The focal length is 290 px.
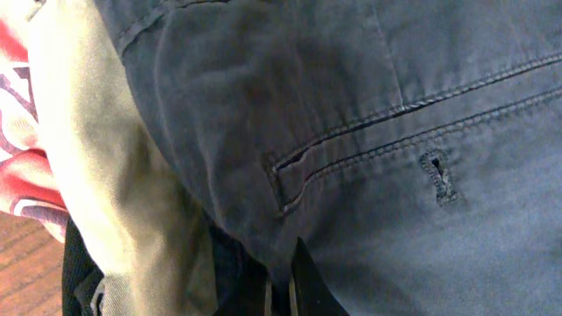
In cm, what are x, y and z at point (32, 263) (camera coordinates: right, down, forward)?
(-10.5, 4.6, 12.1)

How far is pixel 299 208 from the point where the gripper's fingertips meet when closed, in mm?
19

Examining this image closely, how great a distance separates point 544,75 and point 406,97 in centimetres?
5.5

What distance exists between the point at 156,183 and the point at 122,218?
0.01 meters

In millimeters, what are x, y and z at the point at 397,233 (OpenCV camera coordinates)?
(43, 27, 101)

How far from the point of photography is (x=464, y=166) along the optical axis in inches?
4.04

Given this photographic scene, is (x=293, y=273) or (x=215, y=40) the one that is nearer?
(x=293, y=273)

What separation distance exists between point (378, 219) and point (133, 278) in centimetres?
8.3

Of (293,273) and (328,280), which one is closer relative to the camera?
(293,273)

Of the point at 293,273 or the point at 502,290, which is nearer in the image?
the point at 293,273

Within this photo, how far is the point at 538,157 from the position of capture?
0.10 meters

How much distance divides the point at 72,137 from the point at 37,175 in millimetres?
36

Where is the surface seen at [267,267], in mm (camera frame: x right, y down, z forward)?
(-3, 31, 80)

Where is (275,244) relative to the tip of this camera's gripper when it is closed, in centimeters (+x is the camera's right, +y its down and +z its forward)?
(-0.1, -0.8, -0.7)

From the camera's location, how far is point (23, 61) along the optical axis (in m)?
0.11

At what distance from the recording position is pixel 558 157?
0.339 ft

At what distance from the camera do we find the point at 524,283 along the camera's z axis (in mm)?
103

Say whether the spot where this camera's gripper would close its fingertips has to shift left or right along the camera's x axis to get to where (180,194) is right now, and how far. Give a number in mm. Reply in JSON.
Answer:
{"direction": "left", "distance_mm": 33}

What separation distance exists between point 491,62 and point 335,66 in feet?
0.19

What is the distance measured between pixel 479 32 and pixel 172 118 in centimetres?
11.7

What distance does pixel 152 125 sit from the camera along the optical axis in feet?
0.31

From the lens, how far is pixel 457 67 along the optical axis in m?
0.10

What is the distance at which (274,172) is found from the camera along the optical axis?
3.84 inches

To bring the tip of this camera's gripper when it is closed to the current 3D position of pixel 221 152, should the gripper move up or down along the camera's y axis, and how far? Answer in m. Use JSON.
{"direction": "up", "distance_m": 0.036}

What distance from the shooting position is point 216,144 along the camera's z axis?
93mm
